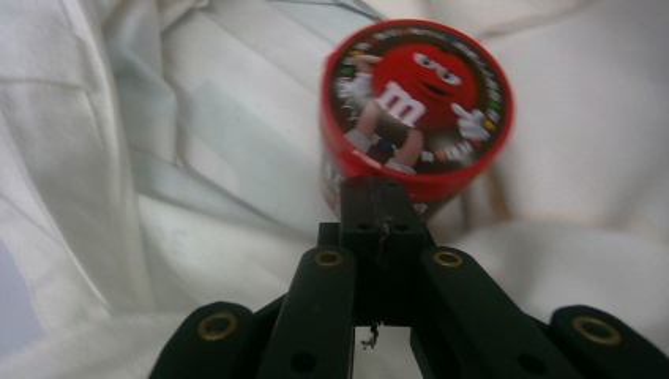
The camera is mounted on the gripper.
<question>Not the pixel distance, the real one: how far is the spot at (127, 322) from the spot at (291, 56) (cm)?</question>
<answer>It's about 16.4cm.</answer>
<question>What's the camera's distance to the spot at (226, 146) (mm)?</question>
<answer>Estimated at 185mm.</answer>
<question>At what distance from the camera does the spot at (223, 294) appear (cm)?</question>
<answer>Around 14.7cm.</answer>
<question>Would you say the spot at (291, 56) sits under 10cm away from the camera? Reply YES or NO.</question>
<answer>NO</answer>
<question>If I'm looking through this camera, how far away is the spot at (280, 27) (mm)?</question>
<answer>Approximately 215mm.</answer>
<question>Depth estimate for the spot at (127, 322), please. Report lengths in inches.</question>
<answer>About 5.9in.</answer>
